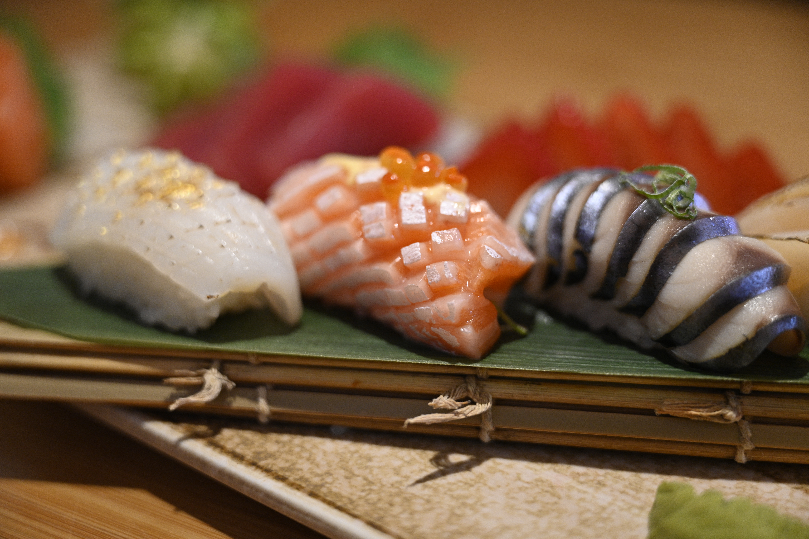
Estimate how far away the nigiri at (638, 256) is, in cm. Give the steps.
Edges: (508, 215), (805, 331)
Actual span ≈ 7.7 cm
Apparent span = √((805 - 508)² + (331 - 215)²) = 319 px
Focal length ≈ 1440 px
Depth = focal length × actual span / apparent span = 1440 × 7.7 / 319 = 34.8 cm
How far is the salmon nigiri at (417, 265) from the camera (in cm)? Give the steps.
Edges: (275, 183), (513, 285)
Actual span ≈ 6.4 cm
Apparent span = √((513 - 275)² + (285 - 183)²) = 259 px
Depth = focal length × actual span / apparent span = 1440 × 6.4 / 259 = 35.6 cm
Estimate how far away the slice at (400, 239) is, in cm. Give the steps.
Edges: (275, 184), (512, 285)
Actual span ≈ 6.4 cm
Apparent span = √((512 - 275)² + (285 - 184)²) = 258 px
Depth = focal length × actual span / apparent span = 1440 × 6.4 / 258 = 35.7 cm
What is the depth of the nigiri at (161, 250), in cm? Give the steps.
Edges: (67, 194), (300, 315)
Actual span ≈ 6.8 cm
Apparent span = √((300 - 67)² + (315 - 194)²) = 263 px
Depth = focal length × actual span / apparent span = 1440 × 6.8 / 263 = 37.2 cm
